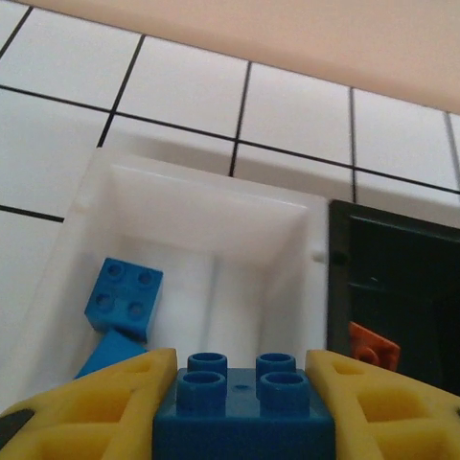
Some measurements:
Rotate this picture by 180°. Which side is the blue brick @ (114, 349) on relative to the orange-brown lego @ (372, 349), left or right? Right.
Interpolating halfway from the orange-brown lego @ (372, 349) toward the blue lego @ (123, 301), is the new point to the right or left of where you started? Left.
